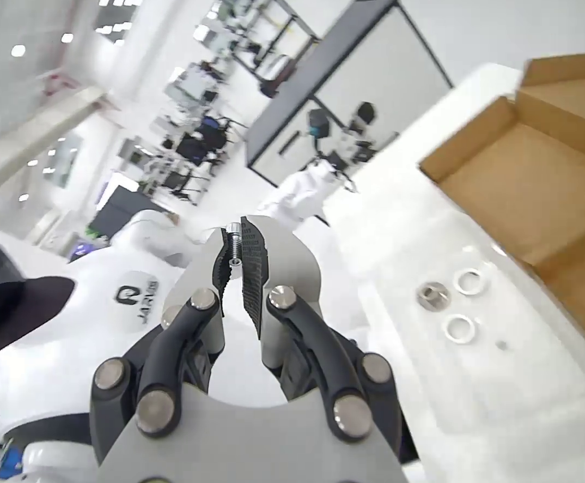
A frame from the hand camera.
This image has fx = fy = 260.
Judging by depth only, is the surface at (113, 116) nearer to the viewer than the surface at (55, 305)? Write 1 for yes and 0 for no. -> 0
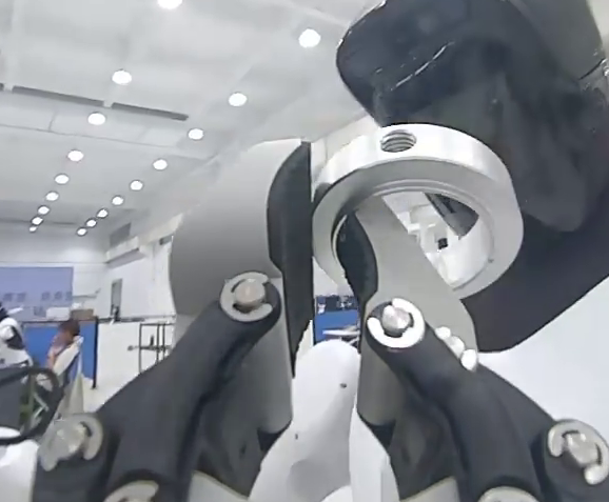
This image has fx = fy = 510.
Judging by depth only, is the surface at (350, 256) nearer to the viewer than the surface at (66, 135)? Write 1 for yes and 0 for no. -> 1
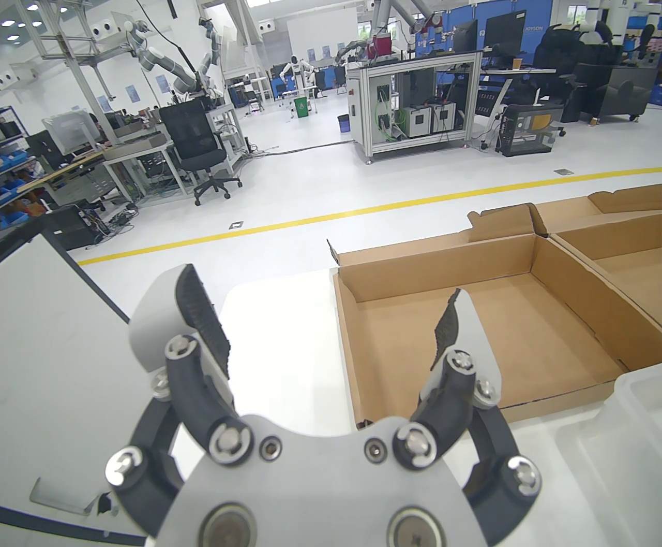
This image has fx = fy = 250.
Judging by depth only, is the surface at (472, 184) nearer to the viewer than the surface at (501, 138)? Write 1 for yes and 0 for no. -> 1
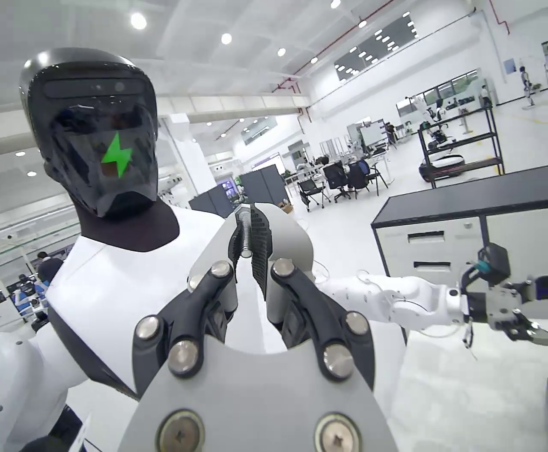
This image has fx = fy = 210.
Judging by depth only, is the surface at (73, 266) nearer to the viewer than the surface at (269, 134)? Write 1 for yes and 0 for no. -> 1
